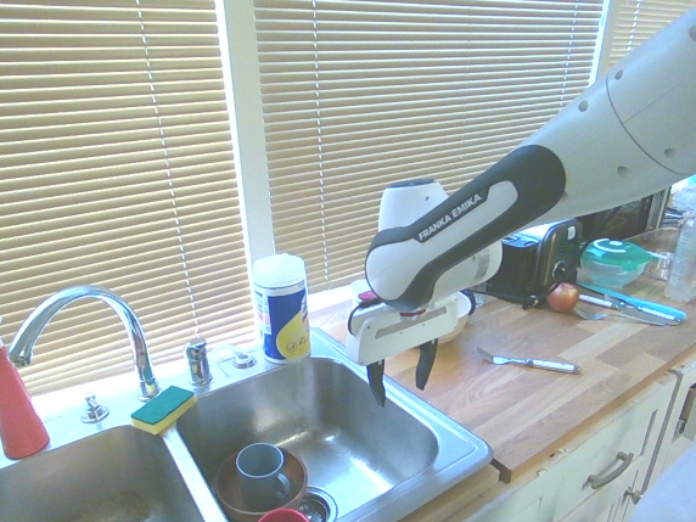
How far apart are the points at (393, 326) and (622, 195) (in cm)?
36.2
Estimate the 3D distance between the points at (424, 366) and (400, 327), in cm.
11.0
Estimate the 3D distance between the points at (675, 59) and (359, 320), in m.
0.44
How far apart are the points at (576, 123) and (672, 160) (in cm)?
7.5
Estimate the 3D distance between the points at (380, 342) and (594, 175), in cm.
37.5
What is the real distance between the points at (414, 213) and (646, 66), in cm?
30.1
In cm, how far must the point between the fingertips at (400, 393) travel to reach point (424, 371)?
5.3
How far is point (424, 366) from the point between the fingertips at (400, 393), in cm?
5.9
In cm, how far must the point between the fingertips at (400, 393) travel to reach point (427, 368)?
6.1
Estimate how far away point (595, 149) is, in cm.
38.9
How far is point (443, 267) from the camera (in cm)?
49.6
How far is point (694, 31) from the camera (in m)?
0.33
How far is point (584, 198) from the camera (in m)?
0.41
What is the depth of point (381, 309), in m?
0.70
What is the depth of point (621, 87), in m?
0.37
